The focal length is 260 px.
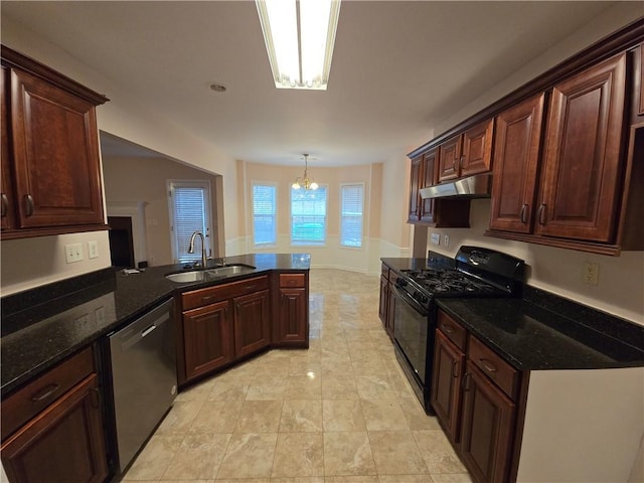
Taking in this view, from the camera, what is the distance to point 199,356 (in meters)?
2.17

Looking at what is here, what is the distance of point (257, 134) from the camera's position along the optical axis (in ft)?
11.7

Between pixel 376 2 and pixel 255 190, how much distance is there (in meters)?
5.14

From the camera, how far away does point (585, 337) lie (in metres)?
1.31

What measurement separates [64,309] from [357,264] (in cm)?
527

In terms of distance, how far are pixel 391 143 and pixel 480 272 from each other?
97.5 inches

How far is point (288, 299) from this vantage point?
2707mm

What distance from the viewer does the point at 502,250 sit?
6.81 ft

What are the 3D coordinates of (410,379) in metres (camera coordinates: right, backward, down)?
(0.77, -2.26, 1.21)

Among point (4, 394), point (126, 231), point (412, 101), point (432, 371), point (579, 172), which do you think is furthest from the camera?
point (126, 231)

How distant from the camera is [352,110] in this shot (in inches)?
104

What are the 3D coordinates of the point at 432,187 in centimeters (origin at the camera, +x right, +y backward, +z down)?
(103, -241, -50)

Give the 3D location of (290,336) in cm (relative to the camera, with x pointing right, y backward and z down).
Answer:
(-34, -279, 103)

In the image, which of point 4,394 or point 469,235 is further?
point 469,235

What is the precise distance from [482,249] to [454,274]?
1.11 feet

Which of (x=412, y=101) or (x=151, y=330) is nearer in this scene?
(x=151, y=330)

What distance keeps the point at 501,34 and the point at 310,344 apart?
301cm

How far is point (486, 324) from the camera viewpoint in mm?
1431

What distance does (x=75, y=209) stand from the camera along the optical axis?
1.47m

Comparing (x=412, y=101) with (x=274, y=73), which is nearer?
(x=274, y=73)

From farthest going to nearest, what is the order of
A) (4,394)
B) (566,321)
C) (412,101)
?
(412,101) > (566,321) > (4,394)

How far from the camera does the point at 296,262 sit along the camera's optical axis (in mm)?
2967

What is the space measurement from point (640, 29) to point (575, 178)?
1.85ft
